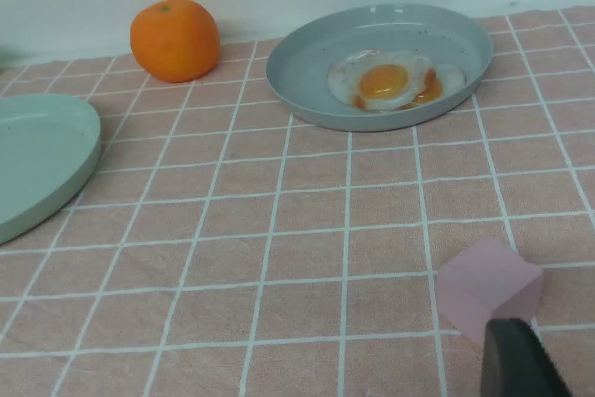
Operator: To pick up the pink block at 487,281, how wide is it across? Tell me briefly.
Robot: roughly 0.051m
